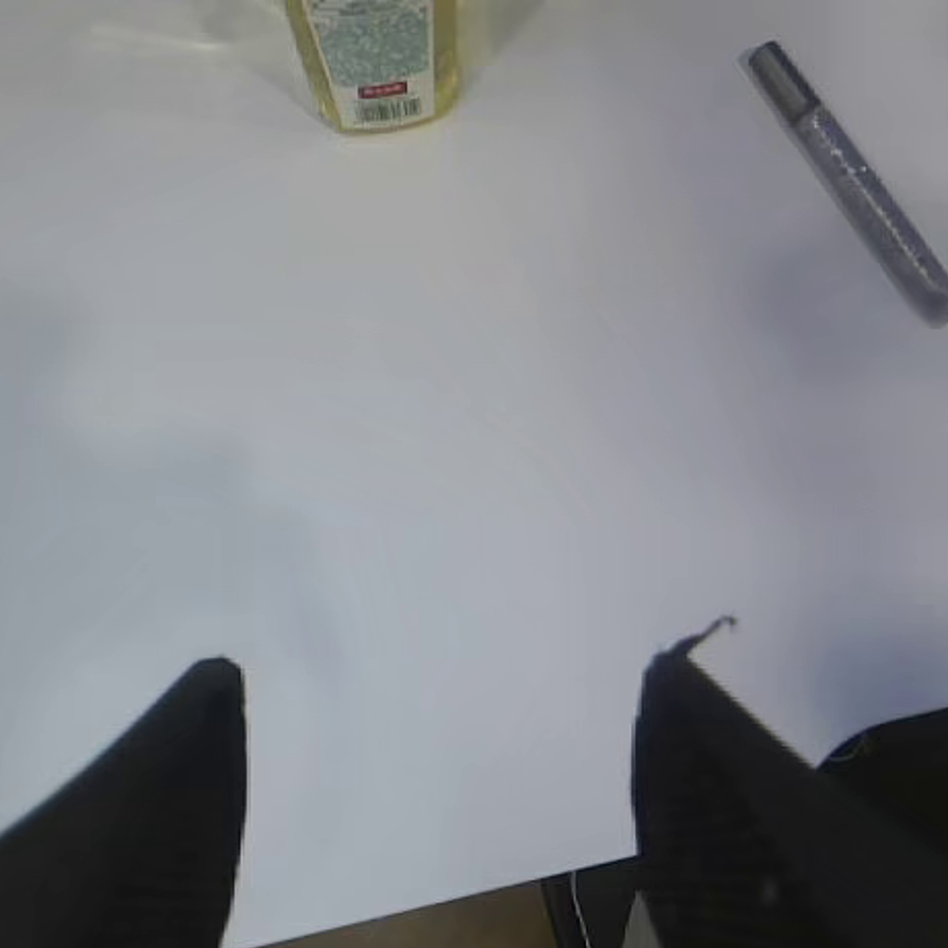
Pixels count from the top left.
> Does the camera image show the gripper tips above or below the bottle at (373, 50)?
below
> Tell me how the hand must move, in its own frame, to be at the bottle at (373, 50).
left 0.020 meters, up 0.079 meters and forward 0.272 meters
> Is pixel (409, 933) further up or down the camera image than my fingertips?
down
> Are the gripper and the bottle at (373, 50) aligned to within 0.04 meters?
no
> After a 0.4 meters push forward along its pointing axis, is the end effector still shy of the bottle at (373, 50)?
no
